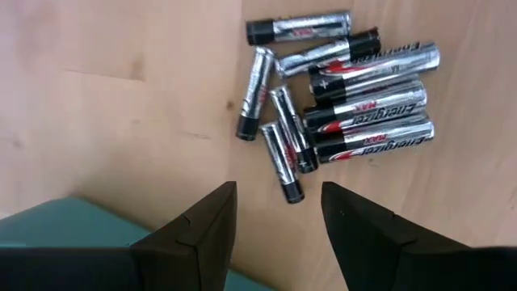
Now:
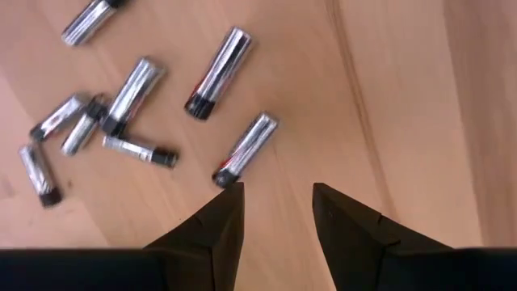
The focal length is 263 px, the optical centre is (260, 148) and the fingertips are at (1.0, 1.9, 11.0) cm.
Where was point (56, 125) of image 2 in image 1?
[300, 38]
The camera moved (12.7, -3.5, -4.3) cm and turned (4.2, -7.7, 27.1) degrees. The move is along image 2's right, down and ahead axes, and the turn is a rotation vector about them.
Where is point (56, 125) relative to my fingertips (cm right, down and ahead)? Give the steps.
Same point in image 1: (300, 38)
Lens distortion: small
Corrected for the turn = (300, 38) rotated by (-4.2, 7.7, -27.1) degrees = (284, 44)
Parallax in x = 284 − 56 = 228 px
Pixels from centre = 284 − 260 = 24 px
Depth = (focal length × move right − pixels from centre × move ahead) / parallax = (263 × 12.7 − 24 × (-4.3)) / 228 = (3340.1 − (-103.2)) / 228 = 3443.3 / 228 = 15.1 cm
Right of the camera ≈ -11.9 cm
Down from the camera ≈ -1.3 cm
Offset = (right, down, depth) − fingertips = (-11.9, -1.3, 15.1) − (1.0, 1.9, 11.0) = (-12.9, -3.2, 4.1) cm
Between the fingers? no
